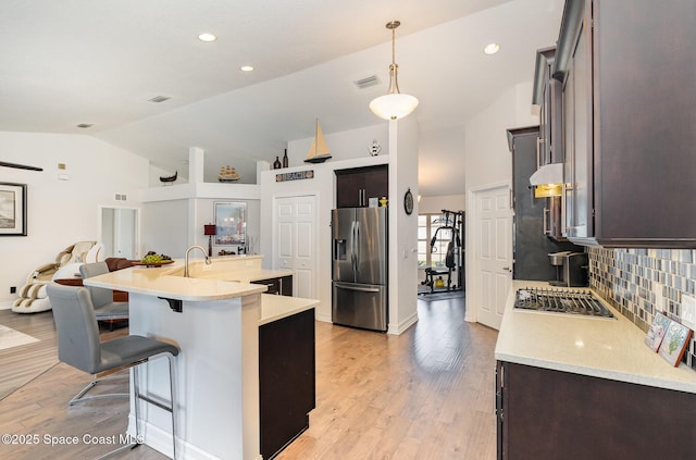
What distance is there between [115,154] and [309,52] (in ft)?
20.5

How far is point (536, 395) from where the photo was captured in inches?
50.3

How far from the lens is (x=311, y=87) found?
479 cm

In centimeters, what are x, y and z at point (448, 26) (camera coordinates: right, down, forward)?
(97, -196, 342)

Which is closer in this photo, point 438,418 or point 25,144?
point 438,418

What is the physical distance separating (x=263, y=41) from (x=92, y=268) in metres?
2.66

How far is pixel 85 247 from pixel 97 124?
2.34m

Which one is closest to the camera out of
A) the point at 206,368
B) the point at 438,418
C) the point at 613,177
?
the point at 613,177

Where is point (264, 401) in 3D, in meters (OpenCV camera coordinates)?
(-0.46, 0.94, 1.95)

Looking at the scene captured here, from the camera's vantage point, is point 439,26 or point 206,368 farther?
point 439,26

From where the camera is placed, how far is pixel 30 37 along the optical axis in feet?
10.5

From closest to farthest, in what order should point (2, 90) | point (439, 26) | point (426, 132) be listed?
1. point (439, 26)
2. point (2, 90)
3. point (426, 132)

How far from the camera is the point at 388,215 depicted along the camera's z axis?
4.77 m

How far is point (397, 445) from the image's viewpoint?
7.24 ft

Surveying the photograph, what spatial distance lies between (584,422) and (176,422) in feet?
6.75

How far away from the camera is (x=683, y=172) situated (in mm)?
1022

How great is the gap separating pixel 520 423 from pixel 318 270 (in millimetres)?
4231

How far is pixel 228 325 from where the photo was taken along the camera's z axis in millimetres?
1848

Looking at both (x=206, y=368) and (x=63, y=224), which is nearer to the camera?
(x=206, y=368)

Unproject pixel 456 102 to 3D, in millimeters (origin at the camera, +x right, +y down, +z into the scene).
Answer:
(1468, -1727, 4820)

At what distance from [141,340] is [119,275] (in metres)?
0.69

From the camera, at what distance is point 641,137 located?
1064 millimetres

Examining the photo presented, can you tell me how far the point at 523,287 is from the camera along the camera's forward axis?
113 inches
